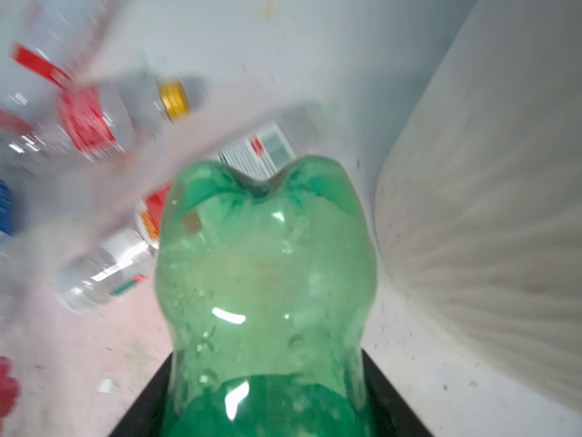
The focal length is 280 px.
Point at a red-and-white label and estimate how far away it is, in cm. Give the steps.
Position in the image: (86, 126)
Opposite edges: (67, 133), (104, 118)
Apparent span = sqrt((104 - 67)^2 + (133 - 118)^2) = 40 px
Actual span ≈ 3.2 cm
Depth = focal length * actual span / apparent span = 280 * 3.2 / 40 = 22.4 cm
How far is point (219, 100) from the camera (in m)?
0.29
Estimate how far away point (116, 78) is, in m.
0.31
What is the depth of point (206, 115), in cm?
29.0
